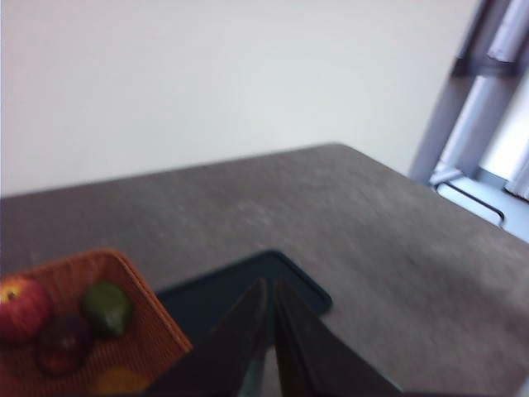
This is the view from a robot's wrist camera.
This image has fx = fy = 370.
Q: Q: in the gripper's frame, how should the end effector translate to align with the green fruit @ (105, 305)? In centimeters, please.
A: Left: 20.1 cm, then down: 21.0 cm.
